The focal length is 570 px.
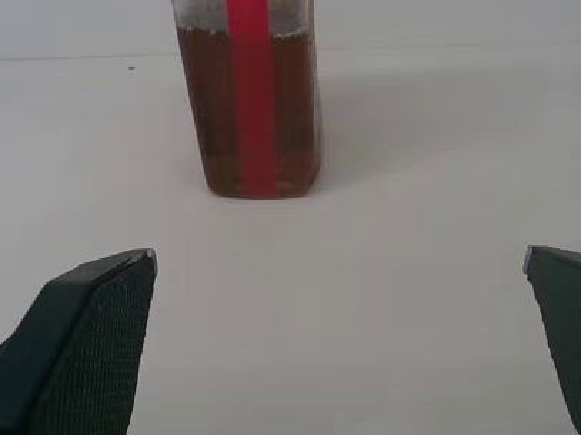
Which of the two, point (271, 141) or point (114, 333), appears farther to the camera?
point (271, 141)

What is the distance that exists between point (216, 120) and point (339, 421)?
0.347ft

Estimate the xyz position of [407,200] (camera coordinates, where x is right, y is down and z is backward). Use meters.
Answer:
(0.043, -0.006, -0.206)

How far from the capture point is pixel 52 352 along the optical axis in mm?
65

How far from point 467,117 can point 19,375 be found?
0.711 feet

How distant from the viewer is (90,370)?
7.2cm

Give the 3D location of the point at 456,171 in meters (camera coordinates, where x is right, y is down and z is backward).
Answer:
(0.064, -0.018, -0.215)

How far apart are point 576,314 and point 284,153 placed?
125 millimetres

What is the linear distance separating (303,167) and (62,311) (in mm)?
138

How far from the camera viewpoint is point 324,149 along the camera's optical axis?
0.23 metres

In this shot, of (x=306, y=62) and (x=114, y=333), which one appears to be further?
(x=306, y=62)

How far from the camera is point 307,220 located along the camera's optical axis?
7.96 inches

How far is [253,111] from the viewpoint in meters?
0.19

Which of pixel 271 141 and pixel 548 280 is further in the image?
pixel 271 141

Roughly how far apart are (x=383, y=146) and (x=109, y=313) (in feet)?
0.56

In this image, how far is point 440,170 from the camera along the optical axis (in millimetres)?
217

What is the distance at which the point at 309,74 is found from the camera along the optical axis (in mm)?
183

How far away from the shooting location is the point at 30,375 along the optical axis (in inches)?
2.45

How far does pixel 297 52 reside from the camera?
6.89 inches

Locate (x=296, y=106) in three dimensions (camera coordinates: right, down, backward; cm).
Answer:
(0.2, -3.7, -18.6)
